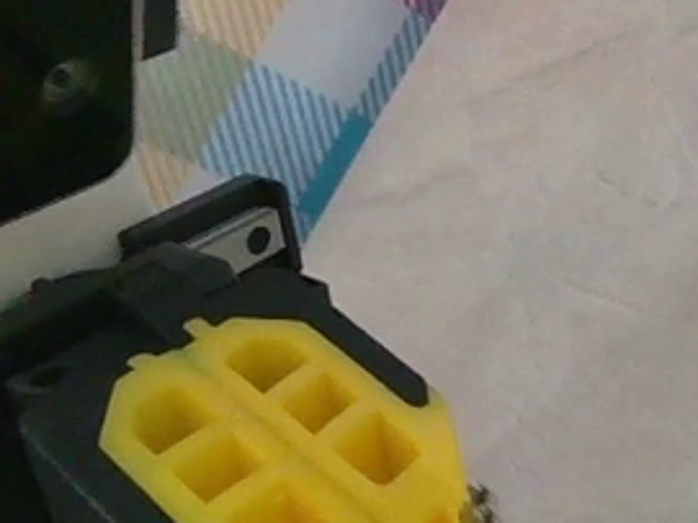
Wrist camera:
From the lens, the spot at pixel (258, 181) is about 210 mm away.
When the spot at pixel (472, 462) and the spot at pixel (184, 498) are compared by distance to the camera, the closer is the spot at pixel (184, 498).
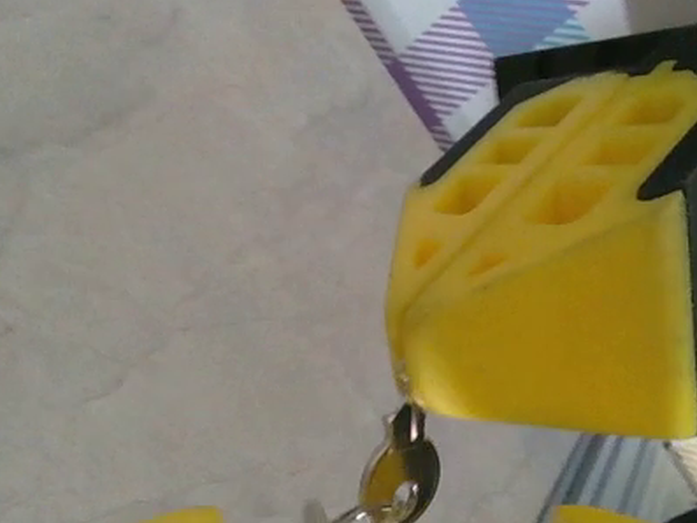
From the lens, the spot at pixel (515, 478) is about 504 mm away.
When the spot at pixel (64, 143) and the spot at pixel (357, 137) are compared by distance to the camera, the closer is the spot at pixel (64, 143).
